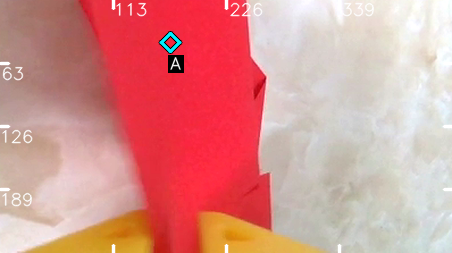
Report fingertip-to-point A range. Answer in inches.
2.4 inches
